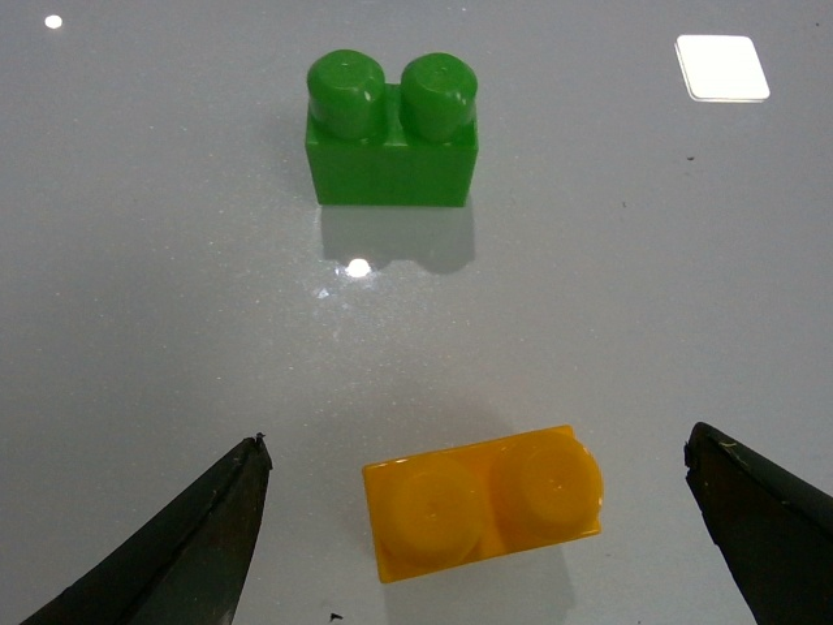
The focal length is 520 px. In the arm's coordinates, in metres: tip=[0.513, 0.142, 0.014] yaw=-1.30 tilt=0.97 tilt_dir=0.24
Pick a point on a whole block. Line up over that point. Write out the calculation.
Whole block: pixel (484, 501)
Spot straight below the gripper: (441, 460)
Error right in the picture ≈ 0.012 m
Error up in the picture ≈ -0.010 m
Picture right, in the arm's axes = (cos(yaw), sin(yaw)) = (cos(-1.30), sin(-1.30)) = (0.267, -0.964)
Picture up, in the arm's axes = (-sin(yaw), cos(yaw)) = (0.964, 0.267)
Move = error right · picture right + error up · picture up = 0.012 · (0.267, -0.964) + (-0.010) · (0.964, 0.267) = (-0.006, -0.014) m
New position = tip + move = (0.513, 0.142) + (-0.006, -0.014) = (0.507, 0.128) m
Length of the move = √((-0.006)² + (-0.014)²) = 0.015 m
Lined up before the move (within 0.02 m)? 0.015 < 0.02, so yes
